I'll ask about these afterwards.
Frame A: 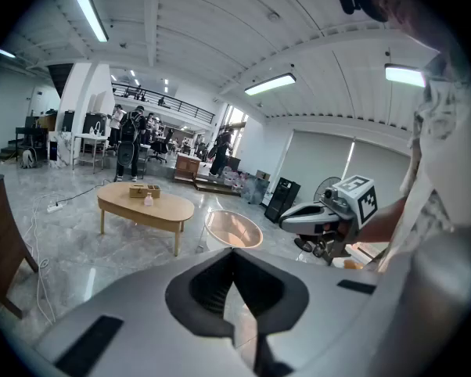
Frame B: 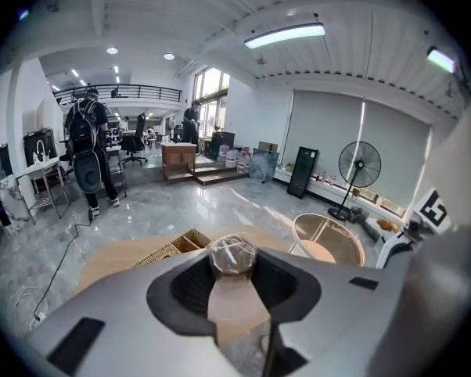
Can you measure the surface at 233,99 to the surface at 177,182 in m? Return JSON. {"value_m": 3.57}
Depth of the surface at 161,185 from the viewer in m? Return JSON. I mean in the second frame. {"value_m": 2.09}
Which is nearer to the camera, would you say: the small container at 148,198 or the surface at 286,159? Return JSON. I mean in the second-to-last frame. {"value": "small container at 148,198"}
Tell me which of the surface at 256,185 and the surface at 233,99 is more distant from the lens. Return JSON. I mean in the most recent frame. {"value": "surface at 233,99"}
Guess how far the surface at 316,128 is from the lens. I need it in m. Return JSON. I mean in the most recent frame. {"value_m": 2.45}
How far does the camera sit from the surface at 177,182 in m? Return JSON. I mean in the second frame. {"value_m": 2.31}
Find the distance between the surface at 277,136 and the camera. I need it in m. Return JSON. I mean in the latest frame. {"value_m": 3.04}
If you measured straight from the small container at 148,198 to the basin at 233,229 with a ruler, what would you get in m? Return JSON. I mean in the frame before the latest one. {"value_m": 1.02}
